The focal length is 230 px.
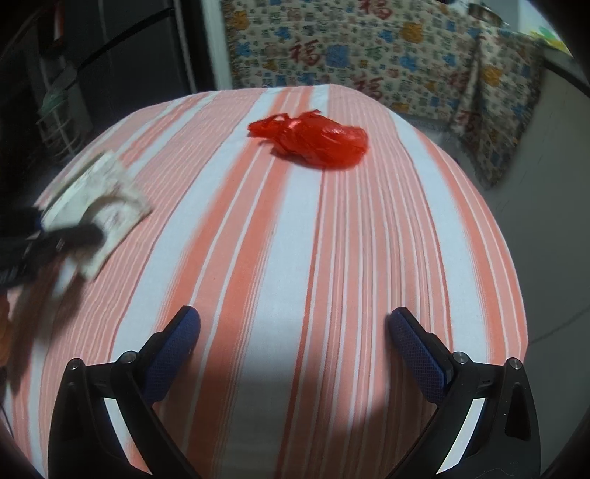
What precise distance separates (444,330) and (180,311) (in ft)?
0.434

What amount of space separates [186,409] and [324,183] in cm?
16.6

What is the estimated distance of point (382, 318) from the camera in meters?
0.102

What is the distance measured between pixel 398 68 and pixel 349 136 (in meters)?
0.775

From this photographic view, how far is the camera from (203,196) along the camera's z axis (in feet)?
0.526

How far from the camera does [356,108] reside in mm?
244

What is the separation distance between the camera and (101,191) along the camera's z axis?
121 millimetres

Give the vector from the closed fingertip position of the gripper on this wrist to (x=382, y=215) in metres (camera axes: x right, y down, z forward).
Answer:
(0.059, -0.055, 0.010)

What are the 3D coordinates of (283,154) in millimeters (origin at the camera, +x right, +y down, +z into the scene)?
(-6, -78, 187)

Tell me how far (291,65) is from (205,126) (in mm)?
688

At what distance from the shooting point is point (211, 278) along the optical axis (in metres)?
0.120

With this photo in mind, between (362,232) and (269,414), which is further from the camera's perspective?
(362,232)

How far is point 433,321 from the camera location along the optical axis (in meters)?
0.097

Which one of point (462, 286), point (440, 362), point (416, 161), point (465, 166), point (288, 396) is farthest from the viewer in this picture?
point (465, 166)

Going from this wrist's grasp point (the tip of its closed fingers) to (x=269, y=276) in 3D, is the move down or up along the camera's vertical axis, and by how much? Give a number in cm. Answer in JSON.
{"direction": "up", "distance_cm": 2.0}

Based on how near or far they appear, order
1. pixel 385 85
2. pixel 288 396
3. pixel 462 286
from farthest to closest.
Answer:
pixel 385 85
pixel 462 286
pixel 288 396

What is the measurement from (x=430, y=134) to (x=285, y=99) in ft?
2.721

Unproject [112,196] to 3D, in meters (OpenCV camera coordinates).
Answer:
(-0.133, -0.037, 0.130)

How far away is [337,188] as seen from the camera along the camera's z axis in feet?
0.516

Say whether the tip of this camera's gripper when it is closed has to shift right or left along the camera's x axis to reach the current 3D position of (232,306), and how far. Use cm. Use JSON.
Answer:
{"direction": "left", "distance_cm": 3.0}

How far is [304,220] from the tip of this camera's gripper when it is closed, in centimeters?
5.3

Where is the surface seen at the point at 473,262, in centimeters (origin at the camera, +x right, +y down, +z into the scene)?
(12.0, 1.1, 11.3)

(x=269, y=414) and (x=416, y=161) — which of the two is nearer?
(x=269, y=414)

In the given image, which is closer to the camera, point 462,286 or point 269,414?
point 269,414

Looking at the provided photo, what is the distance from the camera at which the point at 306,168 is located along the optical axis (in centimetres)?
17.4

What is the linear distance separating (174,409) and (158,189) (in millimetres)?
169

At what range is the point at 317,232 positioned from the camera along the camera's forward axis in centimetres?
13.5
